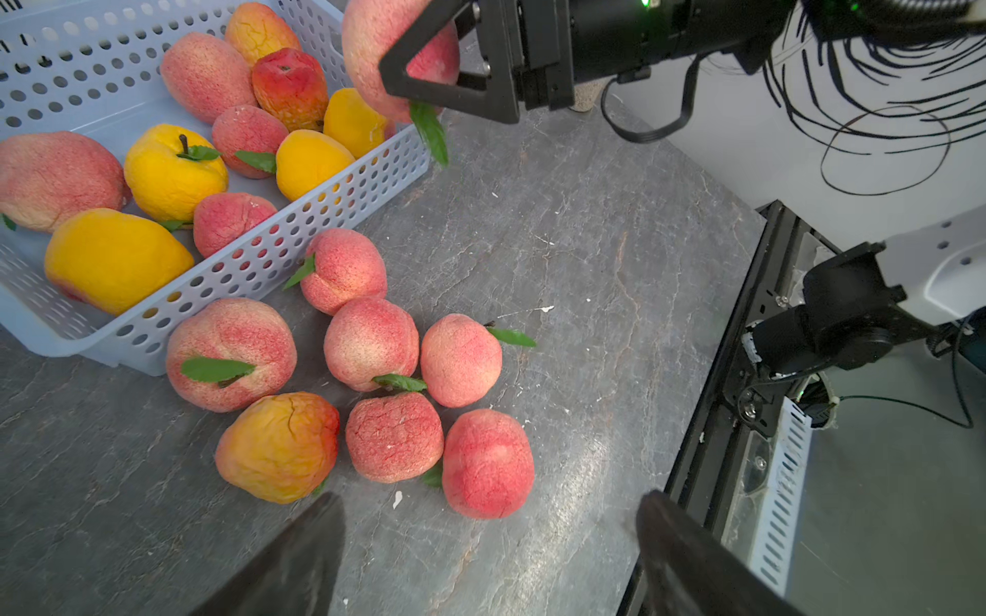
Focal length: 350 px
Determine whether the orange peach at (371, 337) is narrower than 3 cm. nope
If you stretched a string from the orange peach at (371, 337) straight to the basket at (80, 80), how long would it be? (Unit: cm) Around 35.1 cm, point to point.
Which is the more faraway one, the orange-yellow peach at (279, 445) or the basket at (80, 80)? Probably the basket.
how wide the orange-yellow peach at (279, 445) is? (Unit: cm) Somewhere near 6.5 cm.
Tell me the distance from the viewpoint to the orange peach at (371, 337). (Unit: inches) About 9.6 in from the camera.
